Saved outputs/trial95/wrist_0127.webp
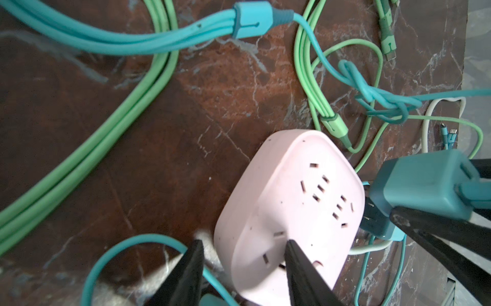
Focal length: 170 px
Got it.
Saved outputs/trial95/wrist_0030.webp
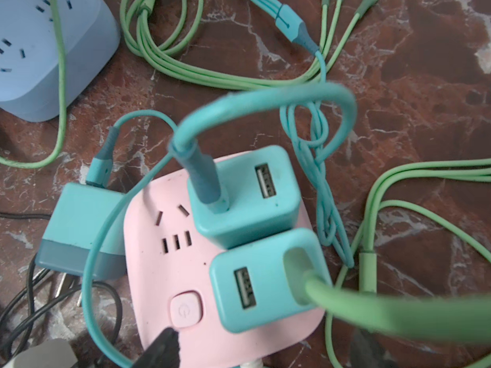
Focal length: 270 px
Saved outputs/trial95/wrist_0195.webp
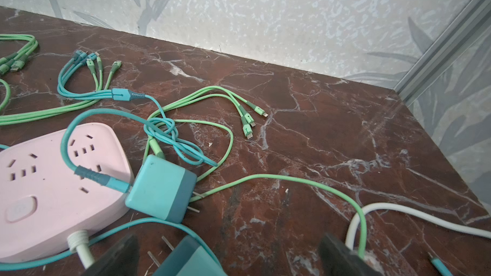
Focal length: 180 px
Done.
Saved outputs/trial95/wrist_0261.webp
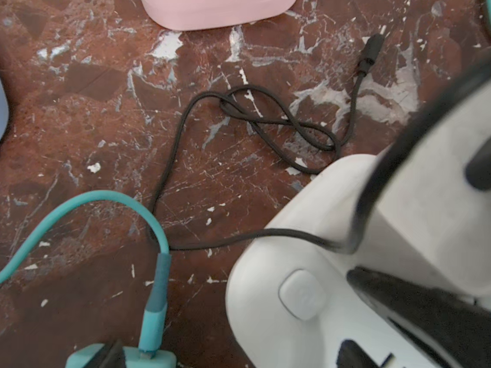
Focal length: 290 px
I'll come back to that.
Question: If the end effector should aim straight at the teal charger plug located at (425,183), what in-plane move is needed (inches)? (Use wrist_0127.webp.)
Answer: right: 4.4 in, up: 1.0 in

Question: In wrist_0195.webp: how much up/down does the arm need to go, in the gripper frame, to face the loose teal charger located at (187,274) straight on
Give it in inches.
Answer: down: 1.7 in

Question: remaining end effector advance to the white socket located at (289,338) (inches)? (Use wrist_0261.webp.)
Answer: 0.5 in

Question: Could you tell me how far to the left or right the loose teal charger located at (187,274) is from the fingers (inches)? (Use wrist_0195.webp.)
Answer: left: 1.0 in

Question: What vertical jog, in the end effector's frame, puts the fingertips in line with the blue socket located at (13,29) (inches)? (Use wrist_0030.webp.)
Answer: up: 3.7 in

